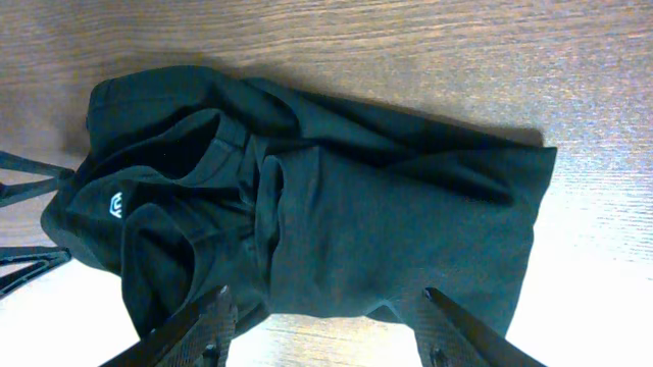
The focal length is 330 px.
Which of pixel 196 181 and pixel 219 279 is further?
pixel 219 279

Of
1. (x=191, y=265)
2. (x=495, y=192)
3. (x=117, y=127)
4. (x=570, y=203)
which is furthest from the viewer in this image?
(x=191, y=265)

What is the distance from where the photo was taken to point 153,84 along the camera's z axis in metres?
0.25

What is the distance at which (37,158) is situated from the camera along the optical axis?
0.34 meters

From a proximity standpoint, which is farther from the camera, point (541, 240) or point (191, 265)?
point (191, 265)

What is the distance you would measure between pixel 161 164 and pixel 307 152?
105mm

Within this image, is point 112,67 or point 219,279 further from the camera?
point 112,67

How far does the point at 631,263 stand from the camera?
22.8 cm

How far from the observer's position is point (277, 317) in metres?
0.31

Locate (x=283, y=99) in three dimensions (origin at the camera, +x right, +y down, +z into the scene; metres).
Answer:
(-0.029, -0.060, 0.239)

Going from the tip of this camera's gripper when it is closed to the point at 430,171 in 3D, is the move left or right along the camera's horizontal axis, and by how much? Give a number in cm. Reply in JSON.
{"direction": "right", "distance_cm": 7.1}

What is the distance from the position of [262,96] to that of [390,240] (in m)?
0.14

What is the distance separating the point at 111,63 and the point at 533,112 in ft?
1.11

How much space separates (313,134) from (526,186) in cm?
14.4

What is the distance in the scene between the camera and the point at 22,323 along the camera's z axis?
15.89 inches

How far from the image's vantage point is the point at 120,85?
0.26 metres

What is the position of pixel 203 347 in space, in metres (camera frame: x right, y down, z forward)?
(-0.027, 0.037, 0.073)

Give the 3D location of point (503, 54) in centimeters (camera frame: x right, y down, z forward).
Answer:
(11.9, -8.5, 21.7)

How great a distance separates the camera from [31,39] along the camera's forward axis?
0.995 ft

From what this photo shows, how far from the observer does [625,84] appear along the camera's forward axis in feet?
0.67

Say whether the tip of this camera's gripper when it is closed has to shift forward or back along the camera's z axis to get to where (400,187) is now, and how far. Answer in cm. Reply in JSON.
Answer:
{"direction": "forward", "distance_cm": 11.8}

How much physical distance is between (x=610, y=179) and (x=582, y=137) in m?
0.04

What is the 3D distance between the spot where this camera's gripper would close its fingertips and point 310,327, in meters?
0.23

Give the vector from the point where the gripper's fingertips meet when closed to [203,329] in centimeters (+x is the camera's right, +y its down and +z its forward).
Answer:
(-2.7, -0.2, -2.1)

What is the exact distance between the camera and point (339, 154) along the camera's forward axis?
23.4 centimetres

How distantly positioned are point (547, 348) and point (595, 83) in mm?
199

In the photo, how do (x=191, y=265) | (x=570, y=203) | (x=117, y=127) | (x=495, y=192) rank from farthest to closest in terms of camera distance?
(x=191, y=265) → (x=117, y=127) → (x=570, y=203) → (x=495, y=192)
